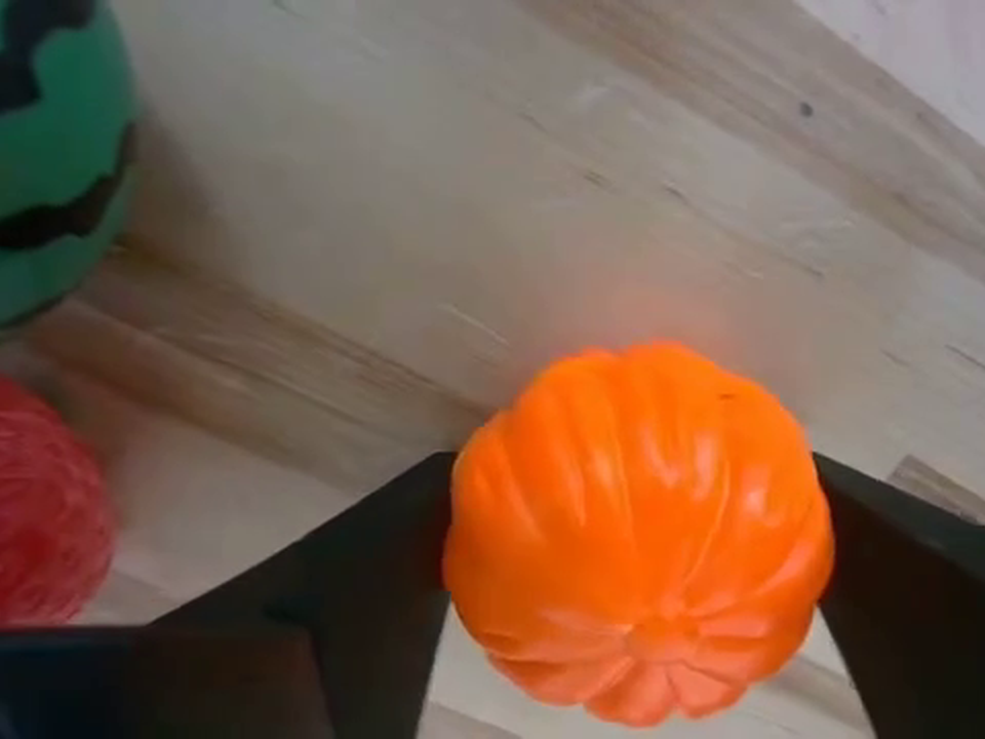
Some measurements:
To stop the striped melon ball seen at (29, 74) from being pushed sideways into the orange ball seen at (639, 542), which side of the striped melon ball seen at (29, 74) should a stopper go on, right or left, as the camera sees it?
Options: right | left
right
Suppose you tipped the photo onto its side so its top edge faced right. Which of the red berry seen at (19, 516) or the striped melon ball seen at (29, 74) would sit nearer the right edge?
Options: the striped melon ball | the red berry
the striped melon ball
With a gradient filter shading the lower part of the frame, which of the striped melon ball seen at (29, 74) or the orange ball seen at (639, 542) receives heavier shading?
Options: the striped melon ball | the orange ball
the orange ball
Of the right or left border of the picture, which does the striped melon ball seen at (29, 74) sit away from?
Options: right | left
right
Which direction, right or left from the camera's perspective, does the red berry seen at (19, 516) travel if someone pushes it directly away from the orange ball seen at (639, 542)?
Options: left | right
left
